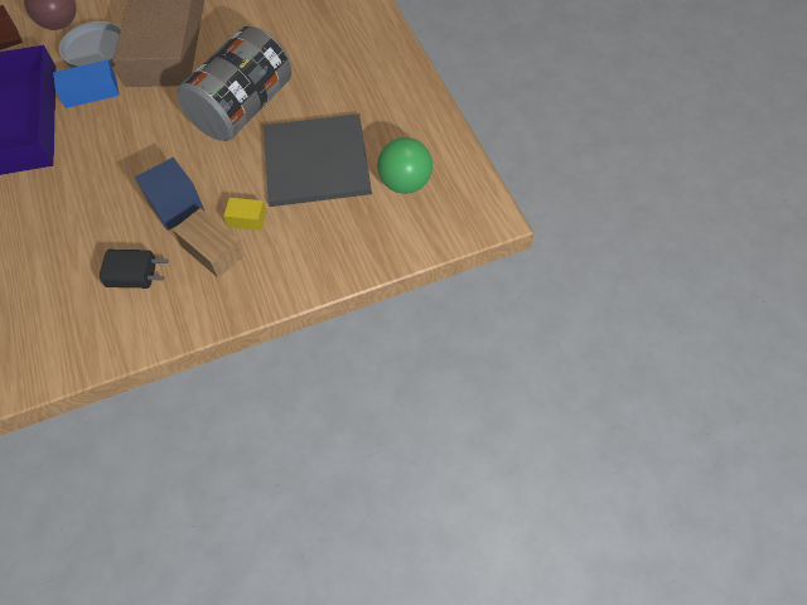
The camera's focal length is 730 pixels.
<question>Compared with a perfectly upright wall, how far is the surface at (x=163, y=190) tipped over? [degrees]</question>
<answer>About 89°.</answer>
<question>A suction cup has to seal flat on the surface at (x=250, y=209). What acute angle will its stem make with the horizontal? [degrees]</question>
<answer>About 90°.</answer>
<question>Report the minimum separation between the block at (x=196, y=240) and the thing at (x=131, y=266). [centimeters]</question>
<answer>About 2 cm.</answer>
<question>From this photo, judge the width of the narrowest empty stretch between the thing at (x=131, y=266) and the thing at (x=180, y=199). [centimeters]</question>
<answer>About 4 cm.</answer>
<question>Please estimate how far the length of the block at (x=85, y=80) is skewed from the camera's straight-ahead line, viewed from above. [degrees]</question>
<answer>About 73°.</answer>
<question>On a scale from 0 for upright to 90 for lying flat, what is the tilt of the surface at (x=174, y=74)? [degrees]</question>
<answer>About 0°.</answer>
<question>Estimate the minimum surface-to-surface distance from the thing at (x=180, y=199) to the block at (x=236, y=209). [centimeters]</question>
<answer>About 3 cm.</answer>
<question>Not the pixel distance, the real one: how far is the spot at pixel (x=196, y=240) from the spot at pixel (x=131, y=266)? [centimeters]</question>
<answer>About 6 cm.</answer>
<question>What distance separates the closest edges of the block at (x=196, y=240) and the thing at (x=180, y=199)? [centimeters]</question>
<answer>About 2 cm.</answer>
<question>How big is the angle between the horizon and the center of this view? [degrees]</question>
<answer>About 60°.</answer>
